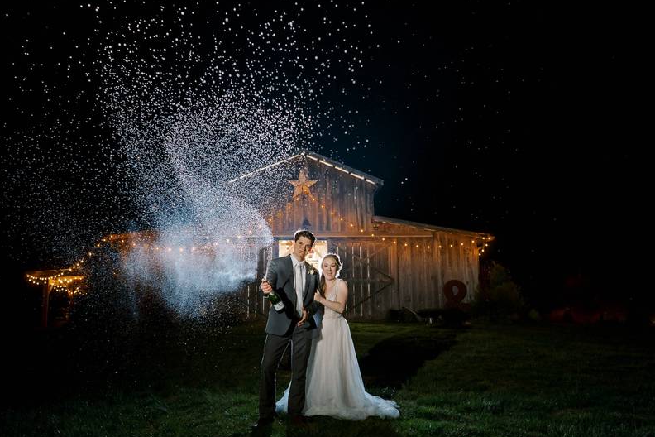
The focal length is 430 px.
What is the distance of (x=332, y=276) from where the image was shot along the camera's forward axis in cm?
545

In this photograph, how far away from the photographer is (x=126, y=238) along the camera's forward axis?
1562 cm

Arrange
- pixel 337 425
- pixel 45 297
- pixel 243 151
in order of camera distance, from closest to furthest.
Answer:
pixel 337 425, pixel 45 297, pixel 243 151

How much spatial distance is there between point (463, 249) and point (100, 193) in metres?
16.8

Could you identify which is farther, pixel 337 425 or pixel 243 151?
pixel 243 151

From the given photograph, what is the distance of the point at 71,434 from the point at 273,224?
1184cm

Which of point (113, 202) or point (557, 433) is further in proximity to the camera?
point (113, 202)

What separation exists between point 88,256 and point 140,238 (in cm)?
216

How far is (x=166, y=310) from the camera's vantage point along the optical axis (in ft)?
48.5

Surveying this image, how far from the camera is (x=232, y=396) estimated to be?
5837 millimetres

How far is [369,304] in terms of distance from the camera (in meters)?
16.1

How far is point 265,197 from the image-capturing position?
16227mm

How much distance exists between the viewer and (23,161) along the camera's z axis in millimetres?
15052

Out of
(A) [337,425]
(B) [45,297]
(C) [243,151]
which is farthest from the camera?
(C) [243,151]

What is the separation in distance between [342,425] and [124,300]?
519 inches

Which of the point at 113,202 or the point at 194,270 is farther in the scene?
the point at 113,202

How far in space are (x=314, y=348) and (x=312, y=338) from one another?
0.15 meters

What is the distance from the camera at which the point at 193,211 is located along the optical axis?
16155 mm

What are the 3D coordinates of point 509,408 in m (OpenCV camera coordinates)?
(2.26, 2.36, 5.43)

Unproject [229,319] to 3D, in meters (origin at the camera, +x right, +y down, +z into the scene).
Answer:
(-3.46, 3.58, 15.09)

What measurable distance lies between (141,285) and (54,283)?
8.97 feet

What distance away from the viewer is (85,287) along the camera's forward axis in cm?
1557

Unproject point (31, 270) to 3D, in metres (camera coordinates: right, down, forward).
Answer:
(-9.80, 1.71, 13.94)
